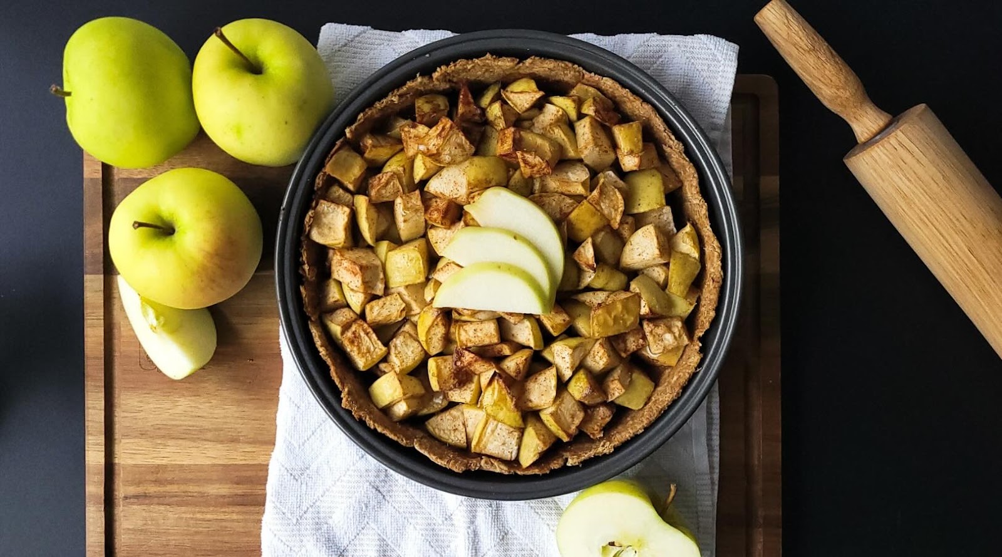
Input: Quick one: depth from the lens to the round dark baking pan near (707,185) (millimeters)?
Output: 601
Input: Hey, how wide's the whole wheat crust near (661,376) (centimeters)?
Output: 21.9
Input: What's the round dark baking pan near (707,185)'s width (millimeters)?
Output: 240
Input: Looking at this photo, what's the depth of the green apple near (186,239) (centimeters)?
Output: 58.0
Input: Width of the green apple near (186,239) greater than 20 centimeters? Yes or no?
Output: No.
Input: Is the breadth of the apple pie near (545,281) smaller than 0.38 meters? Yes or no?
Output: Yes.
